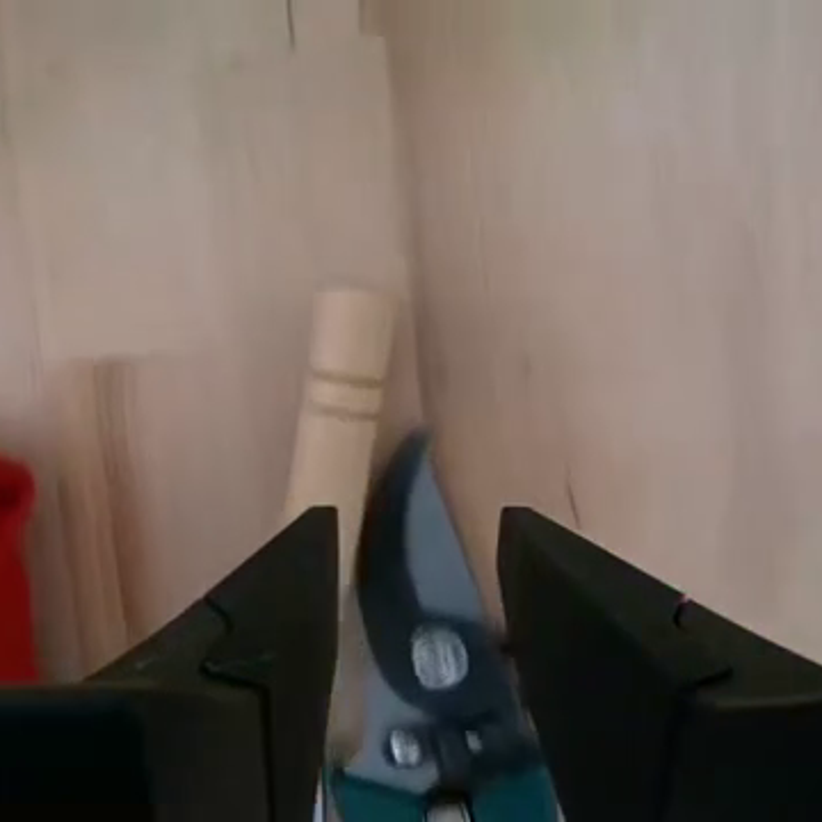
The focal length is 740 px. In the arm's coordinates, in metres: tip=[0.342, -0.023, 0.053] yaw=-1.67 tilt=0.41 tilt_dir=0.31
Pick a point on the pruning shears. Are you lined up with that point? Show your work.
Pruning shears: pixel (405, 560)
Where the gripper would land: (445, 508)
Offset right in the image ≈ -0.009 m
Offset up in the image ≈ -0.011 m
Image right, in the arm's axes = (cos(yaw), sin(yaw)) = (cos(-1.67), sin(-1.67)) = (-0.099, -0.995)
Image up, in the arm's axes = (-sin(yaw), cos(yaw)) = (0.995, -0.099)
Move = offset right * image right + offset up * image up = -0.009 * (-0.099, -0.995) + (-0.011) * (0.995, -0.099) = (-0.010, 0.010) m
Goal = tip + move = (0.342, -0.023) + (-0.010, 0.010) = (0.332, -0.013) m
Distance to move = sqrt((-0.010)^2 + 0.010^2) = 0.014 m
Lined up (within 0.02 m)? 0.014 < 0.02, so yes
